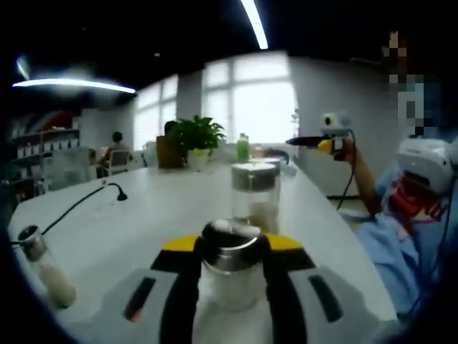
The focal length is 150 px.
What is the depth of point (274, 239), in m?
0.099
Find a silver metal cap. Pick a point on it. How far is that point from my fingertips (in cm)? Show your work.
Where the fingertips would meet: at (230, 227), depth ≈ 12.4 cm
Silver metal cap: at (252, 177), depth ≈ 16.2 cm
Ahead = object depth − fingertip depth = 16.2 − 12.4 = 3.8 cm
Right of the fingertips ≈ 2.3 cm
Down from the fingertips ≈ -4.3 cm
Straight-line distance = √(ahead² + right² + down²) = √(3.8² + 2.3² + (-4.3)²) = 6.2 cm
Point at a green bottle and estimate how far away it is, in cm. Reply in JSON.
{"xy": [242, 143], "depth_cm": 79.5}
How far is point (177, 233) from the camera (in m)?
0.236
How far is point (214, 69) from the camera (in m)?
2.479
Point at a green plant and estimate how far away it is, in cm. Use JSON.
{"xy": [201, 134], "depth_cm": 93.2}
